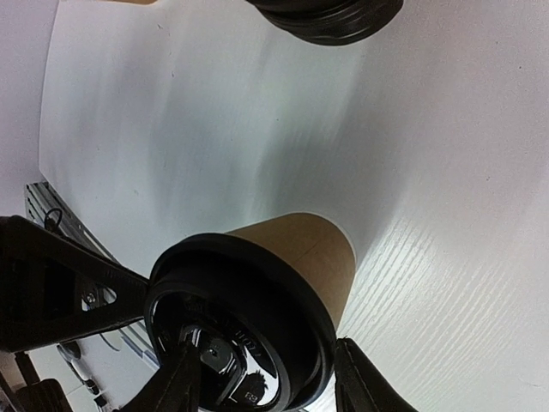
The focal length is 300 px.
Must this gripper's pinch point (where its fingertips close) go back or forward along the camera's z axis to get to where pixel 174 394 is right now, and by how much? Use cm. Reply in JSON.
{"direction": "back", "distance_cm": 2.7}

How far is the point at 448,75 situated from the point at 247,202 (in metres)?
0.155

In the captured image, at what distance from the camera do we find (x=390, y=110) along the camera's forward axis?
148 millimetres

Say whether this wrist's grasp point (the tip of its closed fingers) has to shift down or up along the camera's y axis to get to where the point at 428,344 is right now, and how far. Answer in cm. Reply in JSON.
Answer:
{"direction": "down", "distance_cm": 4.1}

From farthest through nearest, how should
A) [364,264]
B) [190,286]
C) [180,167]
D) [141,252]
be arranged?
[141,252] > [180,167] > [364,264] > [190,286]

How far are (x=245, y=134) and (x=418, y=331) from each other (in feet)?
0.584

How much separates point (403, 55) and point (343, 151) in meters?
0.067

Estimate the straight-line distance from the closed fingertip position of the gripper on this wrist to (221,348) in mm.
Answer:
16

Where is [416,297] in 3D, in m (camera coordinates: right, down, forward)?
(0.093, 0.057, 0.163)

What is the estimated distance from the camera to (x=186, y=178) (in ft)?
0.778

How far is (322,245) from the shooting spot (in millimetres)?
149

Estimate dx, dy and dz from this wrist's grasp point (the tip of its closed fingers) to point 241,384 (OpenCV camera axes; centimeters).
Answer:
(-0.9, 1.4, 0.3)

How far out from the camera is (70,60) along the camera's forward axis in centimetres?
31.3

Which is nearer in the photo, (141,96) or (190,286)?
(190,286)

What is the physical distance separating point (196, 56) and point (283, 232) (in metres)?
0.156

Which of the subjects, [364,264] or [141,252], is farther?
[141,252]

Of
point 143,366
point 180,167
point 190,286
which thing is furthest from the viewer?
point 143,366

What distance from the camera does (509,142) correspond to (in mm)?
117

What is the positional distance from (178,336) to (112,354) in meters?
0.444

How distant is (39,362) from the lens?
0.628 meters

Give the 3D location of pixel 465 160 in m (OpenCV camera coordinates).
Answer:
(0.106, -0.025, 0.133)

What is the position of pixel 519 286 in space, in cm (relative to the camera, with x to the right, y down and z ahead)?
(14.9, 4.7, 12.7)

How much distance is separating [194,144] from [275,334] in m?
0.174

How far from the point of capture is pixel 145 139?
25.4cm

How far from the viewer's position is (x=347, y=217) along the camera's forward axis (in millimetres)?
176

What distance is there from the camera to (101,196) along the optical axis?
320 millimetres

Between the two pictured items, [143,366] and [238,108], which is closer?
[238,108]
